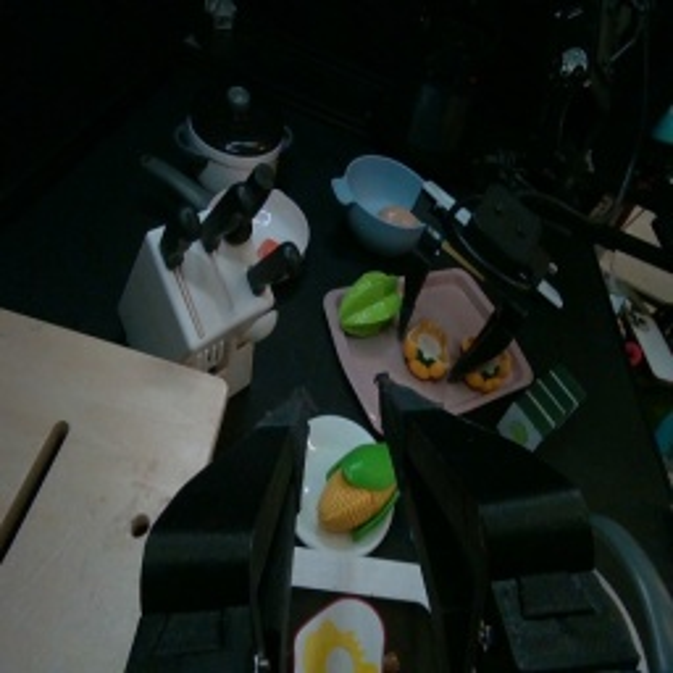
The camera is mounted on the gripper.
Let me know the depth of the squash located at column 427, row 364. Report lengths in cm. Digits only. 39.9
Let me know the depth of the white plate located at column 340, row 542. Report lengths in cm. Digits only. 30.5
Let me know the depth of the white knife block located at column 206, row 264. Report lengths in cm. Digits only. 26.6
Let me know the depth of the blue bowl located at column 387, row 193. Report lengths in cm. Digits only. 54.7
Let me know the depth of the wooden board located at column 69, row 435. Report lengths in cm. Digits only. 20.3
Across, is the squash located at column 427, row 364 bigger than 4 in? Nope
